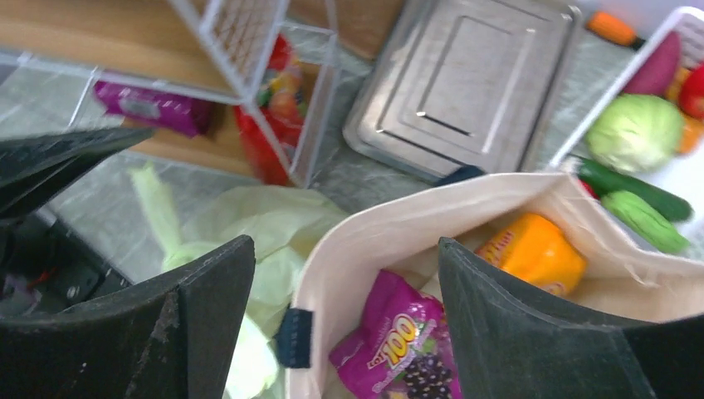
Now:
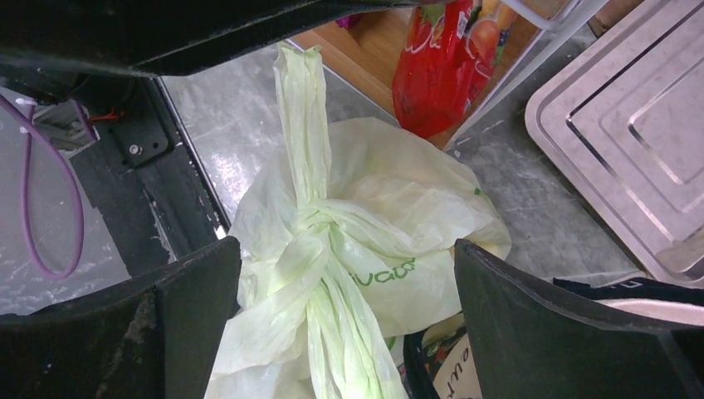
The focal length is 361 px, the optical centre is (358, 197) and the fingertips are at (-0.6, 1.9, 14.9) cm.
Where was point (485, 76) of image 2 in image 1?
[297, 127]
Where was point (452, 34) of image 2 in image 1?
[242, 115]
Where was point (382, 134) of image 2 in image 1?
[244, 194]
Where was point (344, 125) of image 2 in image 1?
[217, 200]
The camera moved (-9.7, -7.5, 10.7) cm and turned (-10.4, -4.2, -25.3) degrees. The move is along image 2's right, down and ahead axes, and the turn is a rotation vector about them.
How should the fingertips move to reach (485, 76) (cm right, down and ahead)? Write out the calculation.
In image 1: (297, 127)
Lens distortion: small
Corrected for the turn = (297, 127) rotated by (10.4, 4.2, 25.3) degrees = (373, 44)
Disparity in x = 373 - 485 = -112 px
Pixels from centre = 373 - 358 = 15 px
Depth = (focal length * move right - pixels from centre * move ahead) / disparity = (361 * (-9.7) - 15 * 10.7) / (-112) = (-3501.7 - 160.5) / (-112) = -3662.2 / (-112) = 32.7 cm
Right of the camera = (x - centre x) * depth / focal length = (485 - 358) * 32.7 / 361 = 11.5 cm
Down from the camera = (y - centre y) * depth / focal length = (76 - 197) * 32.7 / 361 = -11.0 cm
From the fingertips = (right, down, depth) - fingertips = (11.5, -11.0, 32.7) - (-0.6, 1.9, 14.9) = (12.1, -12.9, 17.8) cm
If I closed now, would that point be between the fingertips? no
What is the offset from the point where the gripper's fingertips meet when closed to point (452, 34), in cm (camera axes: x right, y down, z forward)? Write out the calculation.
In image 1: (242, 115)
Lens distortion: small
Corrected for the turn = (242, 115) rotated by (10.4, 4.2, 25.3) degrees = (326, 7)
Disparity in x = 326 - 452 = -126 px
Pixels from centre = 326 - 358 = -32 px
Depth = (focal length * move right - pixels from centre * move ahead) / disparity = (361 * (-9.7) - (-32) * 10.7) / (-126) = (-3501.7 - (-342.4)) / (-126) = -3159.3 / (-126) = 25.1 cm
Right of the camera = (x - centre x) * depth / focal length = (452 - 358) * 25.1 / 361 = 6.5 cm
Down from the camera = (y - centre y) * depth / focal length = (34 - 197) * 25.1 / 361 = -11.3 cm
From the fingertips = (right, down, depth) - fingertips = (6.5, -11.3, 25.1) - (-0.6, 1.9, 14.9) = (7.1, -13.2, 10.2) cm
If I closed now, would that point be between the fingertips? no
